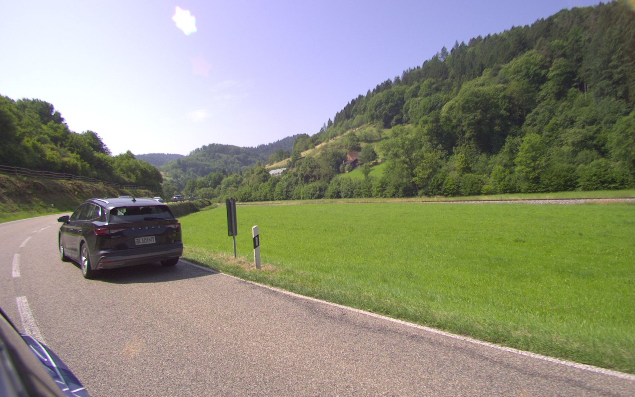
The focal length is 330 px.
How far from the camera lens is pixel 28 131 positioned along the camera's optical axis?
53888mm

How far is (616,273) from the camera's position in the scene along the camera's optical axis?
1158 centimetres

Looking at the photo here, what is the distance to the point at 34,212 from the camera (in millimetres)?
32443

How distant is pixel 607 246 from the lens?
52.5 feet

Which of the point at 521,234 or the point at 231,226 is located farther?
the point at 521,234

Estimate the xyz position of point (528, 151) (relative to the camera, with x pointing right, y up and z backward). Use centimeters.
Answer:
(5090, 1061, -7794)

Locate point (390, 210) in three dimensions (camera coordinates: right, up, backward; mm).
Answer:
(10767, -1811, -45762)

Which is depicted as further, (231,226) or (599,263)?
(599,263)

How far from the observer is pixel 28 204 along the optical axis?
33.3 metres

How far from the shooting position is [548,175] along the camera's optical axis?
75.0 metres

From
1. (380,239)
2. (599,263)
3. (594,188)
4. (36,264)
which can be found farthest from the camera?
(594,188)

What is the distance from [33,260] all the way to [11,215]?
85.5 feet

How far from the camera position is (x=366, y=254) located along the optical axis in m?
18.0

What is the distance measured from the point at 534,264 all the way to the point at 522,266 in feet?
1.50

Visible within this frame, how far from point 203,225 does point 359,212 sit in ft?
139

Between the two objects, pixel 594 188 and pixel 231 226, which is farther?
pixel 594 188

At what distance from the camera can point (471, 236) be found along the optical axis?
21.1m

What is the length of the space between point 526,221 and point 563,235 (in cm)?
882

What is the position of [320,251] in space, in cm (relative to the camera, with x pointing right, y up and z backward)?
(50, -323, -2036)

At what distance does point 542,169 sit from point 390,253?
7756cm

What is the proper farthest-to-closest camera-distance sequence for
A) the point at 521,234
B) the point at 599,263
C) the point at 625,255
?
the point at 521,234
the point at 625,255
the point at 599,263

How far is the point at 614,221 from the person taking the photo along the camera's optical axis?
23.9 metres

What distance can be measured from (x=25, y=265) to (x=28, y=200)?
34.8m
